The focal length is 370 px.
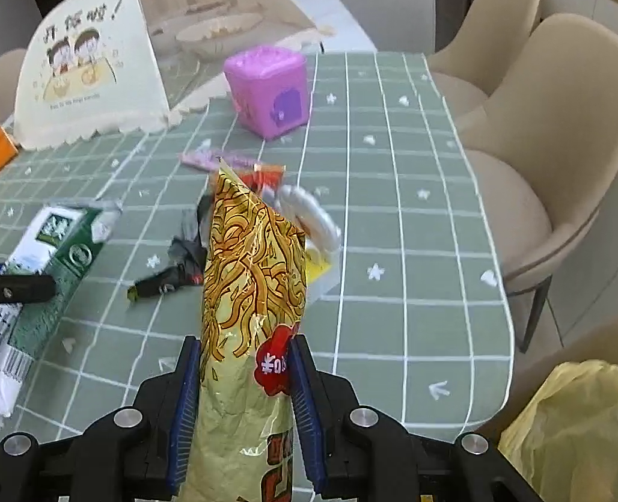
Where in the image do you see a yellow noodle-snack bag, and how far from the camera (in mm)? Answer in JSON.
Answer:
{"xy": [243, 332], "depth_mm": 107}

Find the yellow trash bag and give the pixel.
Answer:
(604, 453)

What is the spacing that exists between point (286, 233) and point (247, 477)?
7.9cm

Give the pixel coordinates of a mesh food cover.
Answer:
[147,50]

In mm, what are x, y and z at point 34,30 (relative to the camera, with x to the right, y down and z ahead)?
(-2275, -1985, 2144)

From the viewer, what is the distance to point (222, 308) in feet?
0.361

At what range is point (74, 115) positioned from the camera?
496 mm

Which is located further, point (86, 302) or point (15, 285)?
point (86, 302)

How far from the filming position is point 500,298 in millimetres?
272

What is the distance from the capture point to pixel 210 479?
91mm

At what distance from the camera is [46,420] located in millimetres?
222

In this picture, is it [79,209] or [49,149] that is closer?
[79,209]

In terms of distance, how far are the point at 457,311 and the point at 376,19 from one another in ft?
6.719

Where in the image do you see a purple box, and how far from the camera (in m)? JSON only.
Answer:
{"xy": [270, 92], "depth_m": 0.379}

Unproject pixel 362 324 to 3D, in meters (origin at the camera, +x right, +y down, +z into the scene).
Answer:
(0.040, 0.053, 0.269)

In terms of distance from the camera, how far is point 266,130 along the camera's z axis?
1.363ft

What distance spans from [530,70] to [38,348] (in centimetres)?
102.6

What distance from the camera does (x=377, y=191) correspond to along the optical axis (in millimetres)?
357

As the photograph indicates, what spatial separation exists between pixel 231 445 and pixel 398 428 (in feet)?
0.164

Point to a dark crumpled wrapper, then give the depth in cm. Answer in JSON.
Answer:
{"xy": [171, 272], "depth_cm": 29.1}

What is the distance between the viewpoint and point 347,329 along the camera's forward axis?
0.268 m

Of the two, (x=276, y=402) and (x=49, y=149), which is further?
(x=49, y=149)
